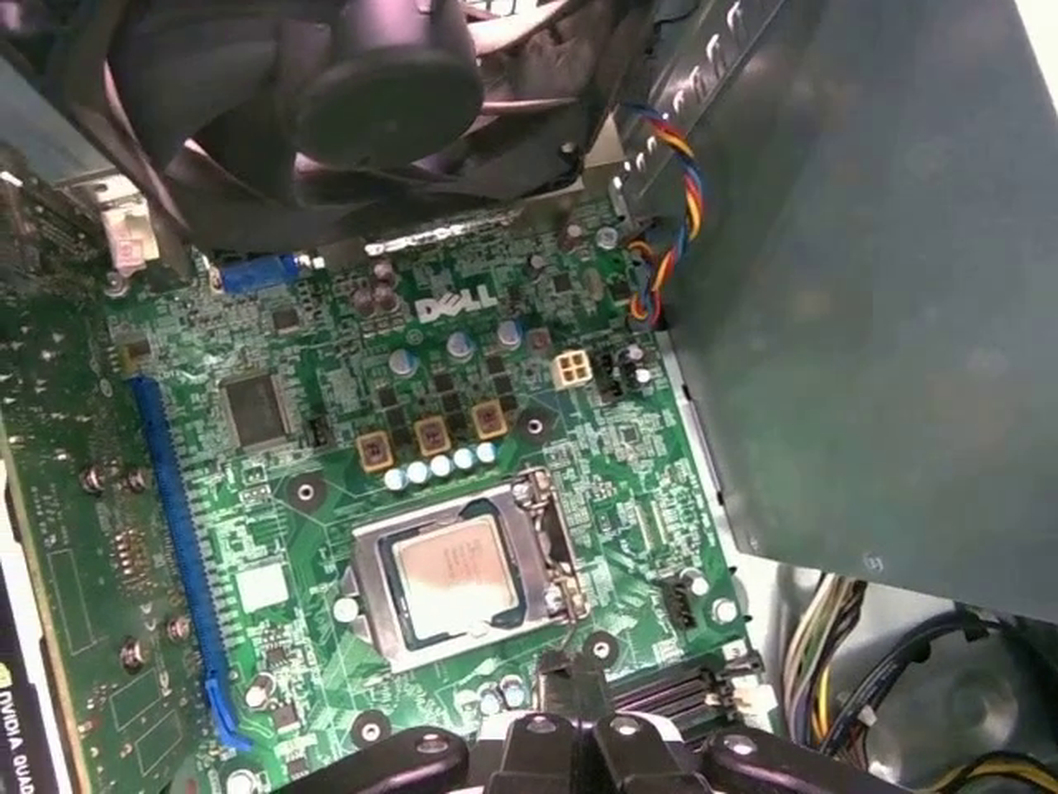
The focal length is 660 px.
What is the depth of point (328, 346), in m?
0.210
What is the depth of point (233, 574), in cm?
19.7
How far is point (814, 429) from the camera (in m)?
0.166
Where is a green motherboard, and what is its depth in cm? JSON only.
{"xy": [384, 430], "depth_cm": 20.9}
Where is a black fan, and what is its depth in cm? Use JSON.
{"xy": [291, 123], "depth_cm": 11.2}
